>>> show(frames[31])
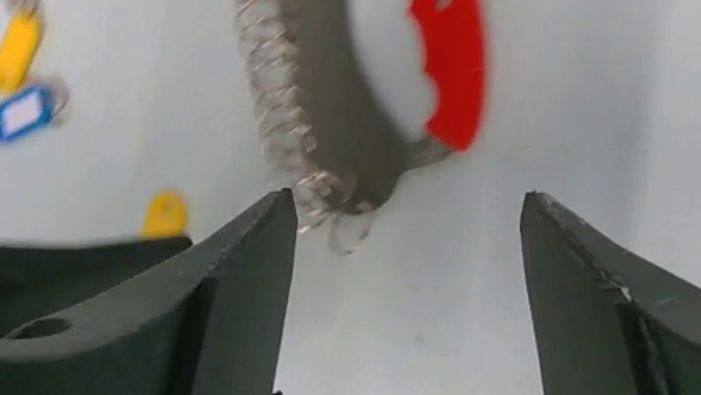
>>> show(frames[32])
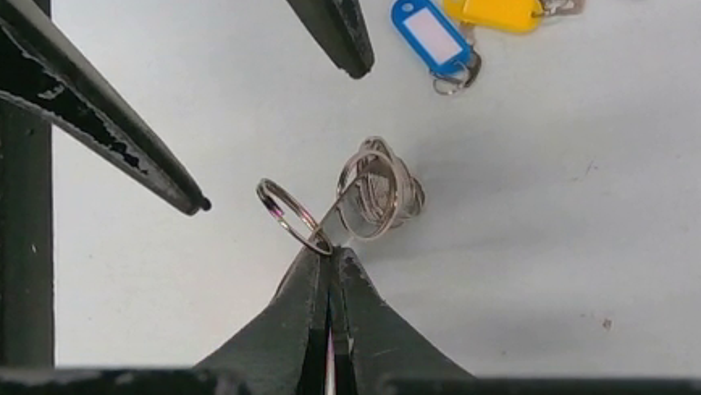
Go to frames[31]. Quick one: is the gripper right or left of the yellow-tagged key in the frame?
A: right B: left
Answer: A
